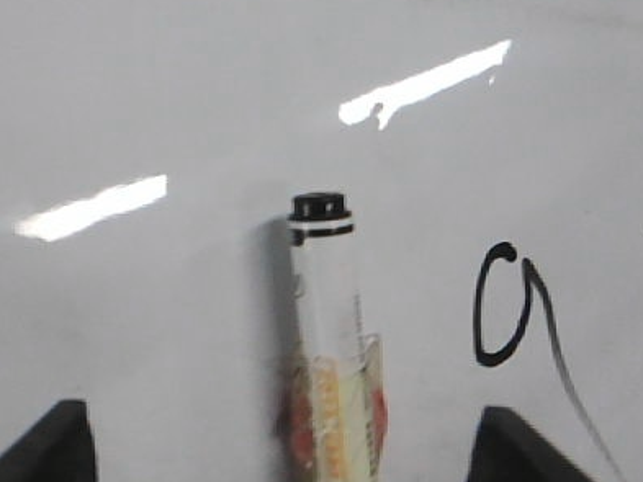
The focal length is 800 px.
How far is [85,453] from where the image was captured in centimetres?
10.7

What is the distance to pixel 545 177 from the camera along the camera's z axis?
0.242 metres

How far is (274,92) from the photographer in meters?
0.192

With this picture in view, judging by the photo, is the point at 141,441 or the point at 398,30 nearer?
the point at 141,441

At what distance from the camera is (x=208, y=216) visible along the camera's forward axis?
187 mm

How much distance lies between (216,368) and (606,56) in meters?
0.152

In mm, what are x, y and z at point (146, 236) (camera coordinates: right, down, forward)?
(-39, -1, 180)

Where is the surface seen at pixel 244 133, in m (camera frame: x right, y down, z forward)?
(-0.018, -0.025, 0.189)

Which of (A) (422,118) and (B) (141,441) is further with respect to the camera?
(A) (422,118)

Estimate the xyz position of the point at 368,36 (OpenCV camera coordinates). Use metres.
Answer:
(0.012, -0.052, 0.204)

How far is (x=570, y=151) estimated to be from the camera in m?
0.246

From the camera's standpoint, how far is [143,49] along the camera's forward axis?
0.570 ft

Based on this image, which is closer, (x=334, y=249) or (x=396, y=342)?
(x=334, y=249)

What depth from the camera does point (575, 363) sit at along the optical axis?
25.7 centimetres

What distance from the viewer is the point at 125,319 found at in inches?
7.09

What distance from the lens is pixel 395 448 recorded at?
22.4 cm

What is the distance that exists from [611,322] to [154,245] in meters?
0.156

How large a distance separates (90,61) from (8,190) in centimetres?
3.2

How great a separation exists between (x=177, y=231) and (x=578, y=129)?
13.0 centimetres

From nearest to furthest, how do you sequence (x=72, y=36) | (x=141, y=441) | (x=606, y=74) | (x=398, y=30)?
(x=72, y=36)
(x=141, y=441)
(x=398, y=30)
(x=606, y=74)

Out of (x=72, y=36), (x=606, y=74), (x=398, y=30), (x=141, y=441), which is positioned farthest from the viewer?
(x=606, y=74)

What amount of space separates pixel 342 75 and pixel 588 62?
0.287ft
